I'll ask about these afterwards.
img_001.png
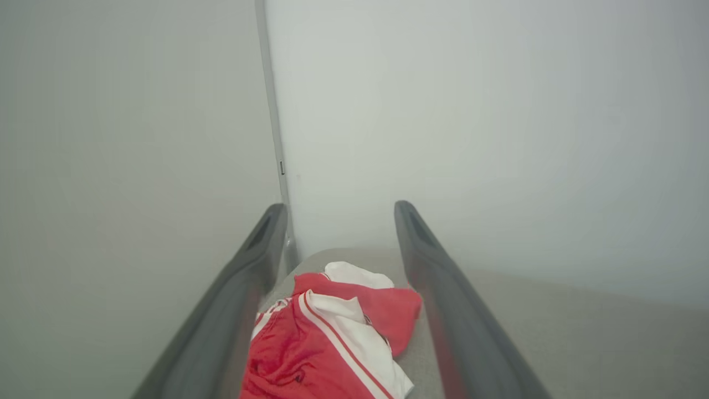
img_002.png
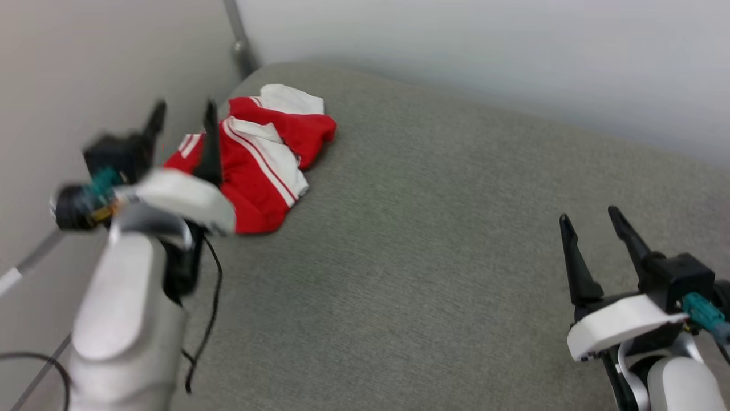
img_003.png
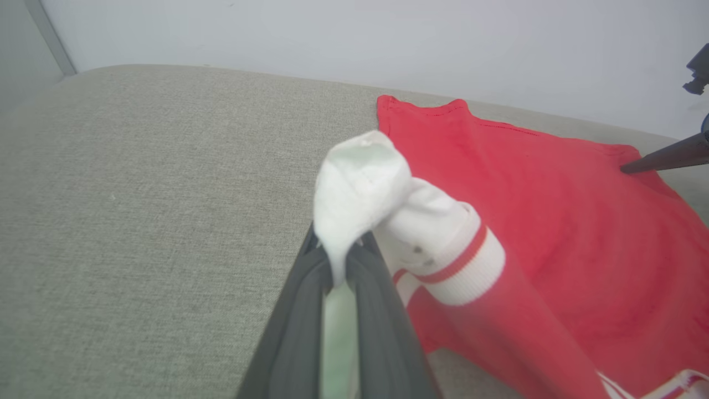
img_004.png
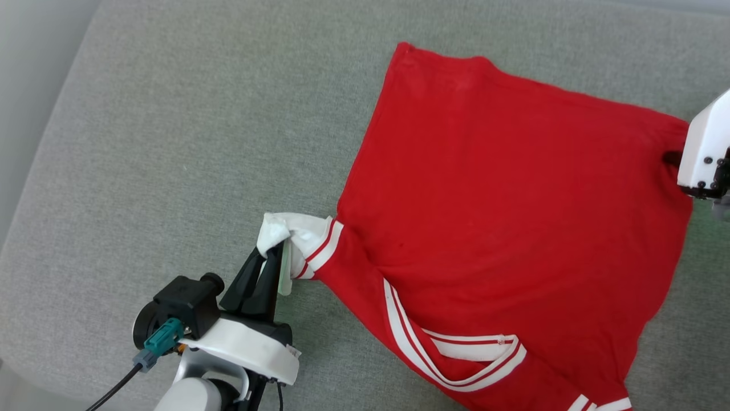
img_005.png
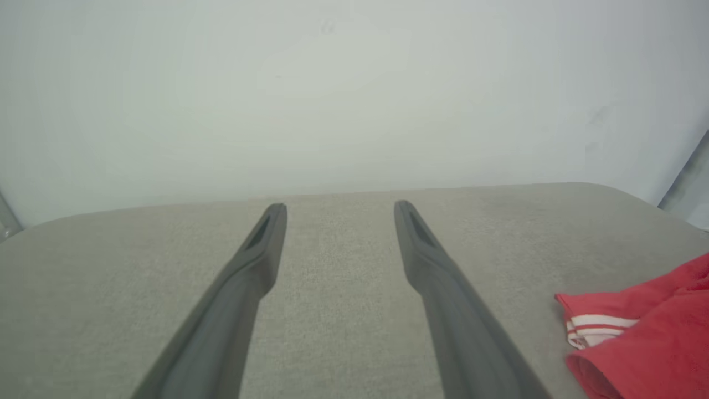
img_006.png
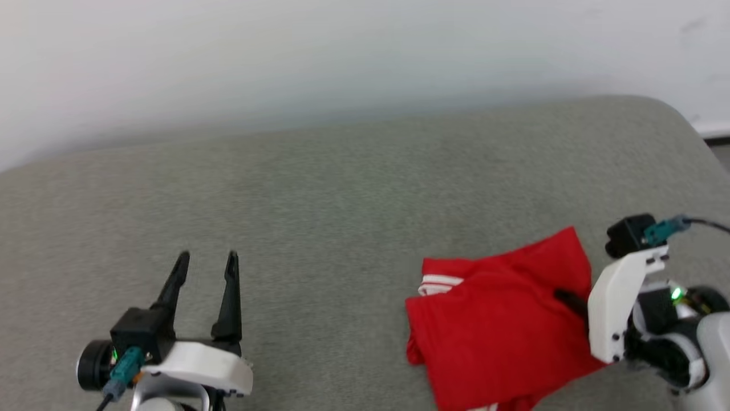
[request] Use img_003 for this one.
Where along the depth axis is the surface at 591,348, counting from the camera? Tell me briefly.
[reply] The depth of the surface at 591,348 is 162 mm.
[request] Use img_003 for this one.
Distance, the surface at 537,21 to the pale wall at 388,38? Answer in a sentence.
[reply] The 3D distance between the surface at 537,21 and the pale wall at 388,38 comes to 271 mm.
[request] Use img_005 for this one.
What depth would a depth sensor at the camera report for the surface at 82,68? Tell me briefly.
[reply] The surface at 82,68 sits 431 mm from the camera.
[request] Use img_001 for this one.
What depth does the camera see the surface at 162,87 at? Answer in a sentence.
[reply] The range from the camera to the surface at 162,87 is 402 mm.
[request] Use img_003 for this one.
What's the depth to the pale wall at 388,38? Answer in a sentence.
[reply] The photo places the pale wall at 388,38 at a depth of 496 mm.
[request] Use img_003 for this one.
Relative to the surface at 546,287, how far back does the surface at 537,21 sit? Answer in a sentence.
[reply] From the viewpoint, the surface at 537,21 is farther than the surface at 546,287 by approximately 295 mm.
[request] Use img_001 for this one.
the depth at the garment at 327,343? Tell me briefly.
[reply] The garment at 327,343 is at a depth of 313 mm.
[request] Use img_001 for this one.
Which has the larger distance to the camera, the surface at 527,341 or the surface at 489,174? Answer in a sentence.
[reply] Between the surface at 527,341 and the surface at 489,174, the greater distance from the camera belongs to the surface at 489,174.
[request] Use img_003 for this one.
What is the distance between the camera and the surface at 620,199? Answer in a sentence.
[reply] The photo places the surface at 620,199 at a depth of 265 mm.
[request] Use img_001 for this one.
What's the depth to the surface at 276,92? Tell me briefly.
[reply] The surface at 276,92 sits 656 mm from the camera.
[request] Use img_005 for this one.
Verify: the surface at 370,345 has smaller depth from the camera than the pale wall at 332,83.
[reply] yes
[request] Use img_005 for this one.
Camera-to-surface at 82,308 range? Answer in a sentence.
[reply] The estimated depth of the surface at 82,308 from the camera is 240 mm.
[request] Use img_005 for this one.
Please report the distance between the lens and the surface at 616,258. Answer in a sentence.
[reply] As far as I can tell, the surface at 616,258 is 334 mm from the camera.
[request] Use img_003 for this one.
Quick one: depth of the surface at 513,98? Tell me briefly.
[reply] The surface at 513,98 is at a depth of 580 mm.
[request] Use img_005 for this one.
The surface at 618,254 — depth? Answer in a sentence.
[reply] The distance from the camera to the surface at 618,254 is 343 mm.
